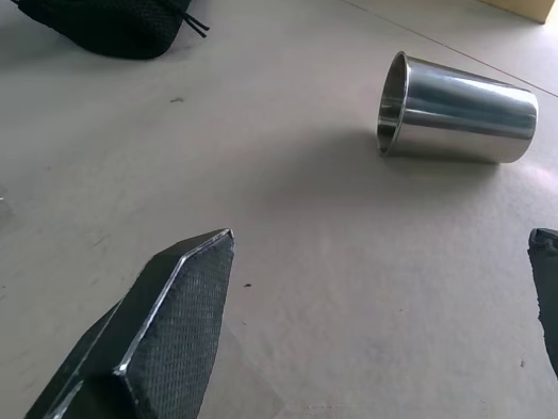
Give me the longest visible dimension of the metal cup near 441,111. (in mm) 93 mm
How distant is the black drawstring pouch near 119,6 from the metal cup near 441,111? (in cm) 22.3 cm
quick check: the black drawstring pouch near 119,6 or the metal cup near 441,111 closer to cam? The metal cup
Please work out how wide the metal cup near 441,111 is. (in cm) 5.0 cm
